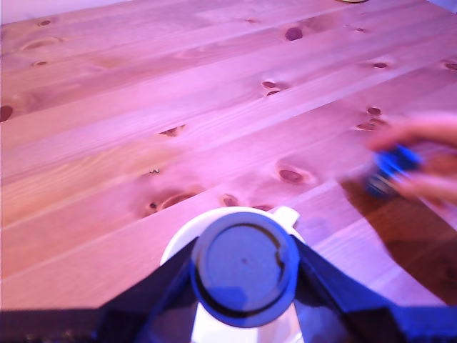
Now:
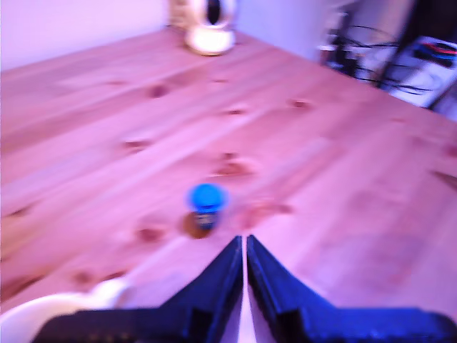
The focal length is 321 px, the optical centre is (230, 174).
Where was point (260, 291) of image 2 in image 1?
on the gripper
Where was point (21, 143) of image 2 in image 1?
[166, 68]
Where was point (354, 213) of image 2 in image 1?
out of view
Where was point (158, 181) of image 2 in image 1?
[298, 125]
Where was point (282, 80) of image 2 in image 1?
[433, 37]
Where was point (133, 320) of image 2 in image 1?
on the gripper
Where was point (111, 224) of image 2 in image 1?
[254, 159]
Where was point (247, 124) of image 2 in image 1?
[394, 80]
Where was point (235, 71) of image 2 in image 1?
[379, 22]
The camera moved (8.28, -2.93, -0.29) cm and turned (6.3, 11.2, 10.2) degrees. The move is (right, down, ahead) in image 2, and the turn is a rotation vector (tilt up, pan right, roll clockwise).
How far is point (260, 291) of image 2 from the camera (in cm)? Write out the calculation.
In image 1: it moves with the camera, so can't triangulate
Estimated depth ≈ 8.8 cm
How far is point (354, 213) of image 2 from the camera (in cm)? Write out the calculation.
In image 1: out of view, so can't triangulate
Estimated depth ≈ 36.5 cm
